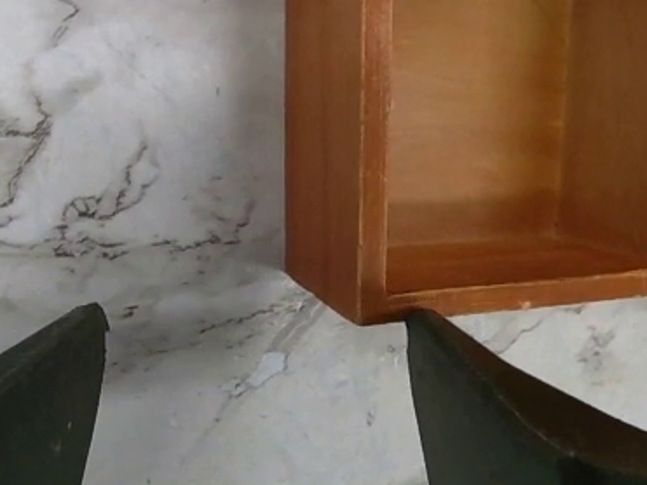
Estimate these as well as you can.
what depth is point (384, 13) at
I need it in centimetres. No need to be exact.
It's about 13 cm away.

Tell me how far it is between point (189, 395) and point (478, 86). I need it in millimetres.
They're about 119 mm apart.

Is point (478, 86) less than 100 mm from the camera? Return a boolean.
False

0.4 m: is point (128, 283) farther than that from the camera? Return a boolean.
False

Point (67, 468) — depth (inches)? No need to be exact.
I'd estimate 5 in.

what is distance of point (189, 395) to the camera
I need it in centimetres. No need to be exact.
I'd say 19 cm.

